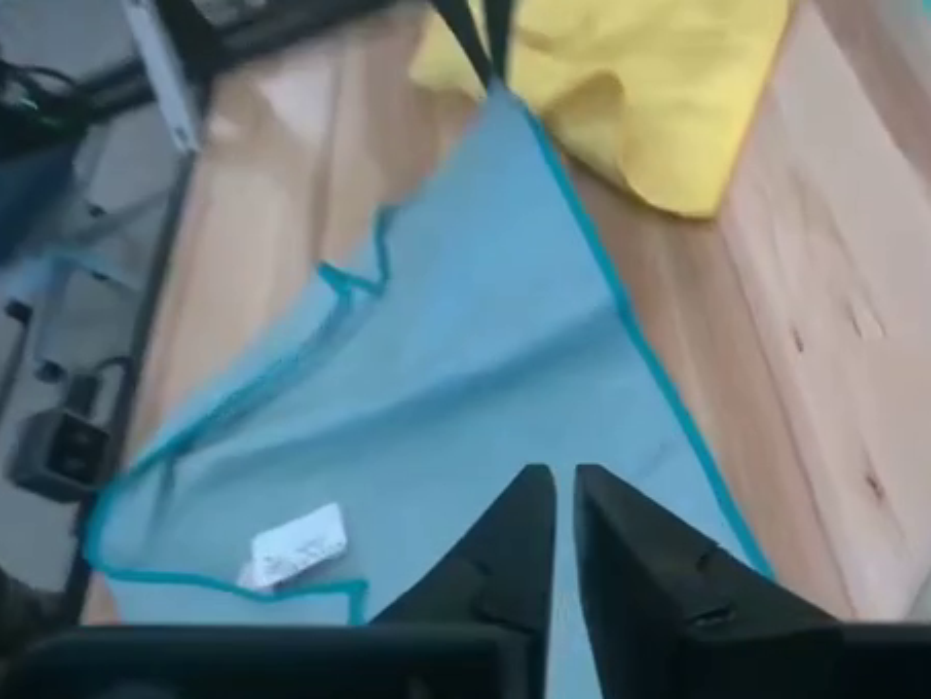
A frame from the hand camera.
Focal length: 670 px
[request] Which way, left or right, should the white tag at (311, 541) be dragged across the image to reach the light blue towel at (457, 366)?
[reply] right
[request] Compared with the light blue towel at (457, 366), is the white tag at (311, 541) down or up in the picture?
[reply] down
